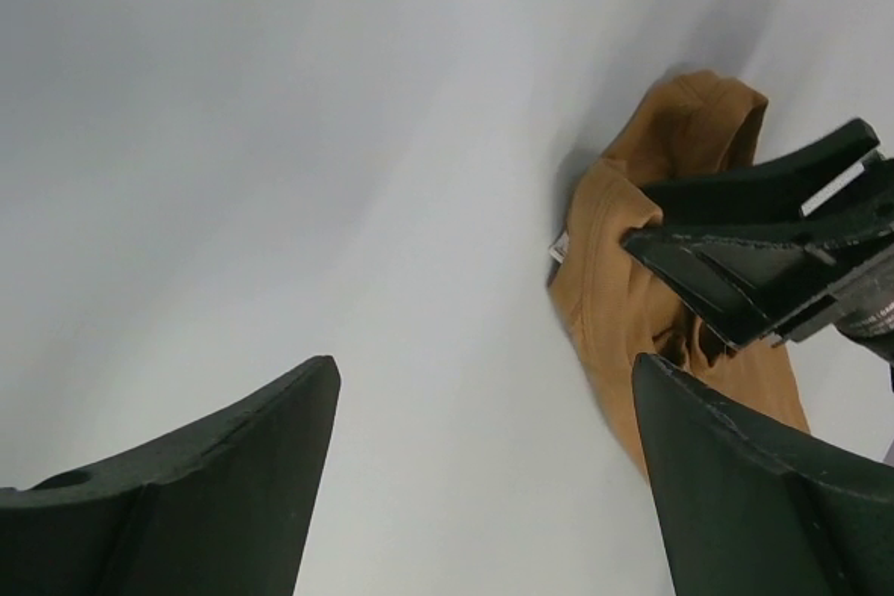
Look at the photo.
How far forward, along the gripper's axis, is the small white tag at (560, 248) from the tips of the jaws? ~14.4 cm.
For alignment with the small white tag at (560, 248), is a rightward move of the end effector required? Yes.
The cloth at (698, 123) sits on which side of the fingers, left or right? Right.
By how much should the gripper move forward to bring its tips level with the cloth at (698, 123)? ~20.5 cm.
